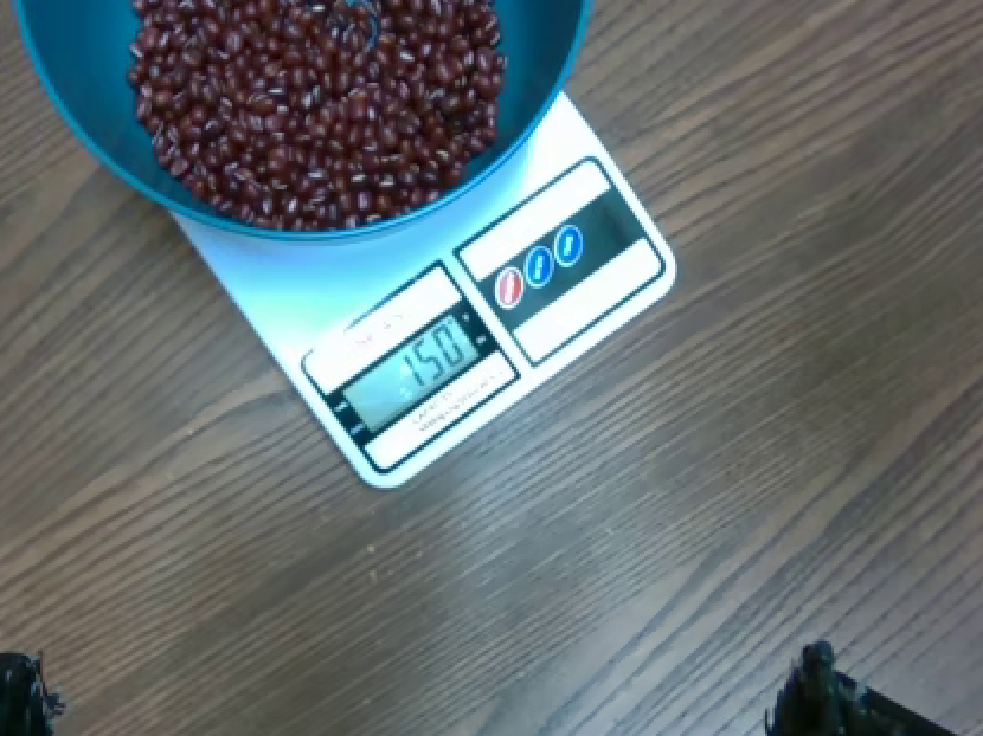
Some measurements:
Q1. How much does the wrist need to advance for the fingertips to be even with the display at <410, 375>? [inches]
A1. Roughly 8.3 in.

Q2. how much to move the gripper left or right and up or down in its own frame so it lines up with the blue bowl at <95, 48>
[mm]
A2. 107 mm left, 74 mm up.

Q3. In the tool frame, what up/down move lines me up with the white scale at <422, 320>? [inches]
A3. 0.9 in down.

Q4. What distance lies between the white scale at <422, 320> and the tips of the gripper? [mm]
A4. Roughly 218 mm.

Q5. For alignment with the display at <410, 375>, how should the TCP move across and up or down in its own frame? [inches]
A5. 0.2 in left, 1.7 in down.

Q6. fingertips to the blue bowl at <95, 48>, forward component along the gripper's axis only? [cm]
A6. Roughly 20.9 cm.

